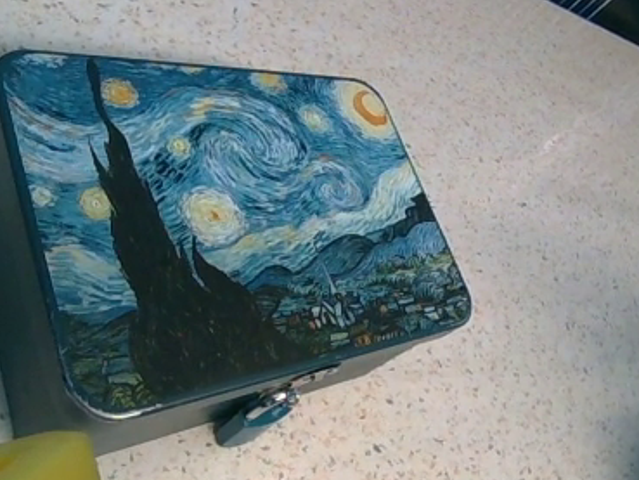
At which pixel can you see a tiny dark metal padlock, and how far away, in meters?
(258, 413), 0.266 meters

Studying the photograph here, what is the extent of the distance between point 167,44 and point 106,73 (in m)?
0.14

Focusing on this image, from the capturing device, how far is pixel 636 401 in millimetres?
454

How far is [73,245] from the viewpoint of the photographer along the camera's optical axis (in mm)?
211

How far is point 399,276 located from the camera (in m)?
0.28

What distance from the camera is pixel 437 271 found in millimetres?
292

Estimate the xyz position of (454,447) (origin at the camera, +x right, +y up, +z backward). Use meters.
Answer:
(0.071, -0.109, -0.350)

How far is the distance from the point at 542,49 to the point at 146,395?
0.57 m

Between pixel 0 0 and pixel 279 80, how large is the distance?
146 millimetres

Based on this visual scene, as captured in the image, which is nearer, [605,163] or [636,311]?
[636,311]

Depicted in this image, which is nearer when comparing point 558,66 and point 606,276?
point 606,276

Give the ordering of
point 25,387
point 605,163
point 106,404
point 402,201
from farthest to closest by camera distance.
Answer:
point 605,163
point 402,201
point 25,387
point 106,404

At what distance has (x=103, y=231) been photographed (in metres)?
0.22

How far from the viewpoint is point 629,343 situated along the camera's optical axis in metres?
0.48

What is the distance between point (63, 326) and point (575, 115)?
1.762ft

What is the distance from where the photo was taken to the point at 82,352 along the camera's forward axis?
198 millimetres

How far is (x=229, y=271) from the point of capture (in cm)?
23.6

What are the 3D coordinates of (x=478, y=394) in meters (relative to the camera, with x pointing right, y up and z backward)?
(0.090, -0.087, -0.378)
